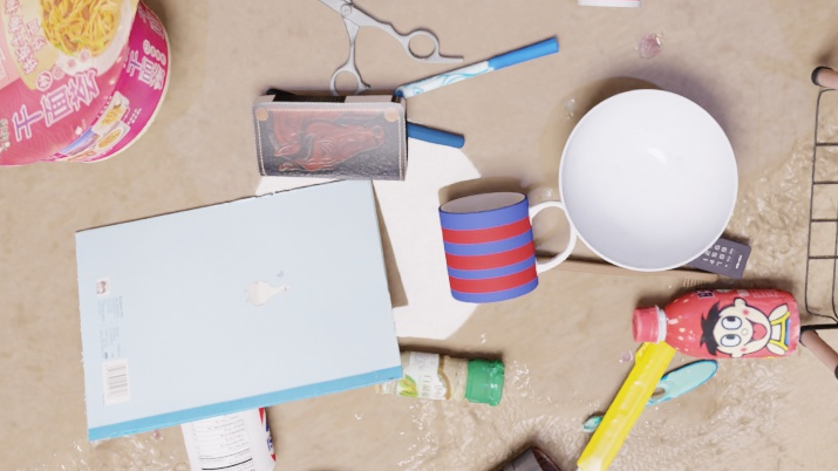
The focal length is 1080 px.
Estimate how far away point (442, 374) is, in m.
0.91
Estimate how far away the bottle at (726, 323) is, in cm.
93.2
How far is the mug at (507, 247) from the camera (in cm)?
89.4
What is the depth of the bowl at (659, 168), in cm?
88.4
